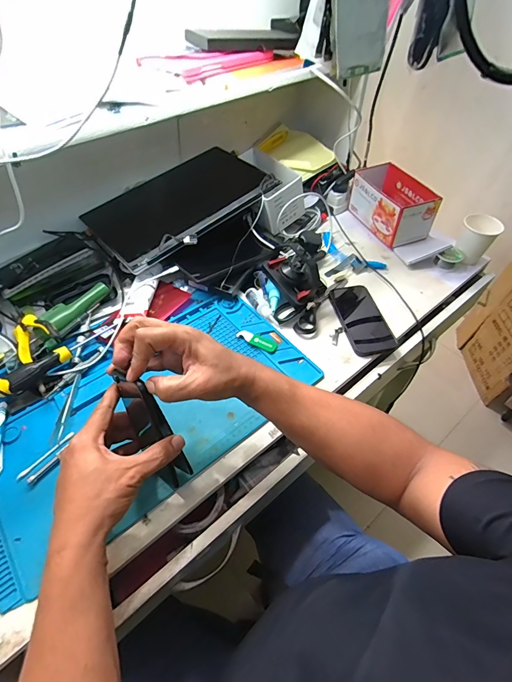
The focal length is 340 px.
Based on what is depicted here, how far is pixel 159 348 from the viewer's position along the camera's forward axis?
345 mm

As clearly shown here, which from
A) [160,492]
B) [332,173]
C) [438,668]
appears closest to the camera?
[438,668]

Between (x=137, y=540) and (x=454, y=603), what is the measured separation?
0.326 meters

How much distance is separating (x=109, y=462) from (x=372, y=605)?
280 millimetres

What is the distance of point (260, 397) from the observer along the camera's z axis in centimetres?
38.6

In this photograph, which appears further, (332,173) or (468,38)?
(332,173)

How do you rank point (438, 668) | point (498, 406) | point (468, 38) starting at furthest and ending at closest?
point (498, 406) > point (468, 38) > point (438, 668)

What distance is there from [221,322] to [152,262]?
6.55 inches

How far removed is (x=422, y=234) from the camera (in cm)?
72.8

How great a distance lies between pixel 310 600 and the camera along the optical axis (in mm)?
349

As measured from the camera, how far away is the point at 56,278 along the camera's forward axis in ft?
2.151

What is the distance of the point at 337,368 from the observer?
1.812 feet

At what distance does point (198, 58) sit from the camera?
0.566 meters

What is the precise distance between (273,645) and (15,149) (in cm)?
62.6

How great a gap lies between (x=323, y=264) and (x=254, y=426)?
0.381 metres

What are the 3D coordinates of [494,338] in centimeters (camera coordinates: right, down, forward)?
(87.3, -1.0, 125.9)

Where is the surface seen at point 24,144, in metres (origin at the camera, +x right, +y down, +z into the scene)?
(-0.295, -0.251, 0.439)

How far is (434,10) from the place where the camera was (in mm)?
532

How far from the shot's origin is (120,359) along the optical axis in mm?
366

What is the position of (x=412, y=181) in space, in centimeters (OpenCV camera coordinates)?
(33.3, -33.9, 72.9)

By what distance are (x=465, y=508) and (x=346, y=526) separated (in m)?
0.340

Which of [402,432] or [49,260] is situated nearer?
[402,432]

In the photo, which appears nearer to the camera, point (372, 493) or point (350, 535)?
point (372, 493)
